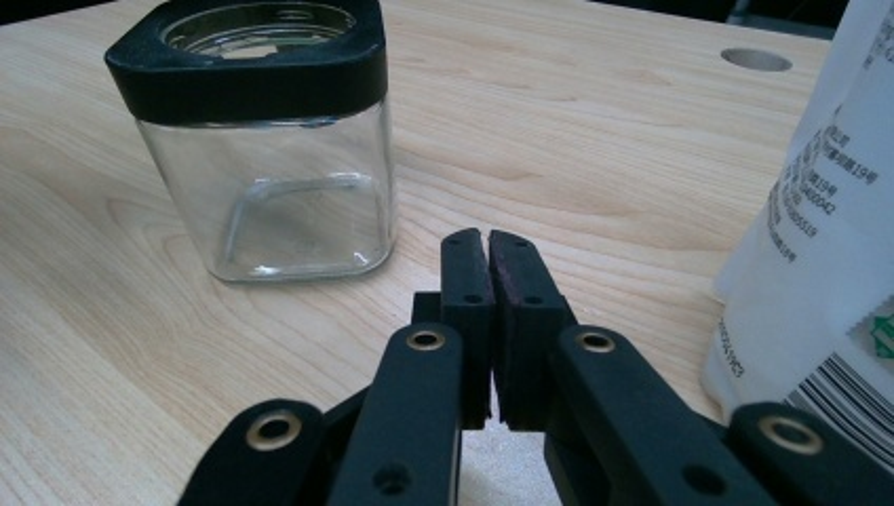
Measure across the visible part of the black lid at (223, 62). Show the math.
True size ≈ 7.6 cm
Opposite edges: (106, 62), (384, 62)
Apparent size = 384 − 106 = 278 px
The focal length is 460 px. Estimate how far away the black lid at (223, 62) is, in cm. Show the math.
Distance = focal length × true size ÷ apparent size = 460 × 7.6 ÷ 278 = 12.6 cm
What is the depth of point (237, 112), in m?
0.13
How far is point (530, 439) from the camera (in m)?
0.13
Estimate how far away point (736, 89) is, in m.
0.31
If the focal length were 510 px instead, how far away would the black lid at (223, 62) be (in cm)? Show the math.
Distance = focal length × true size ÷ apparent size = 510 × 7.6 ÷ 278 = 13.9 cm
